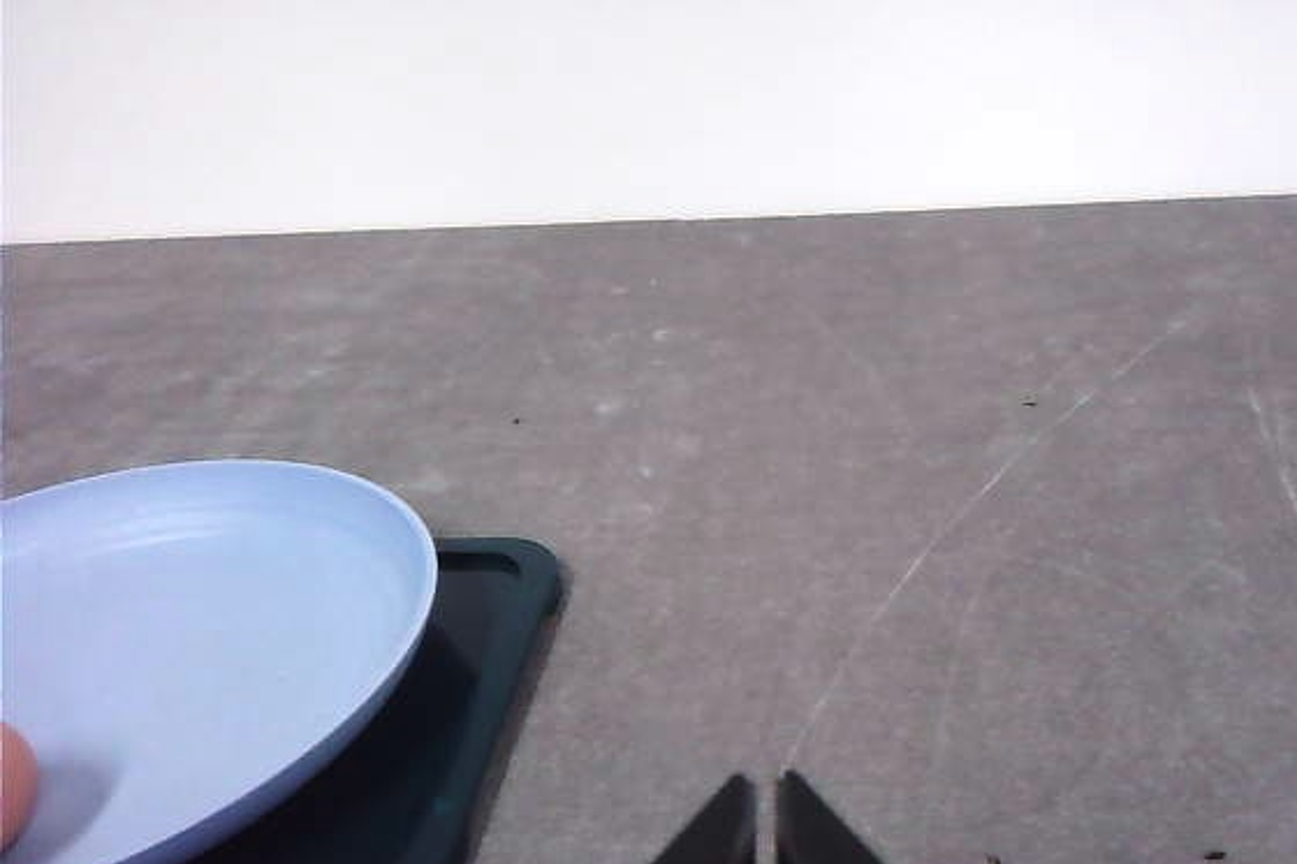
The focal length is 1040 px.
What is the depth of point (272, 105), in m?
0.65
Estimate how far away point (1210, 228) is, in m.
0.63
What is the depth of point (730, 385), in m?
0.48
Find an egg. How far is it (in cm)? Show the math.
Pixel: (17, 763)
Edge pixels: (19, 733), (19, 835)
Apparent span = 835 − 733 = 102 px
Physical span ≈ 2.5 cm
Depth = focal length × physical span ÷ apparent span = 1040 × 2.5 ÷ 102 = 25.5 cm
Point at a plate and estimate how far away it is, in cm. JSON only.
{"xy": [214, 619], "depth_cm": 33.2}
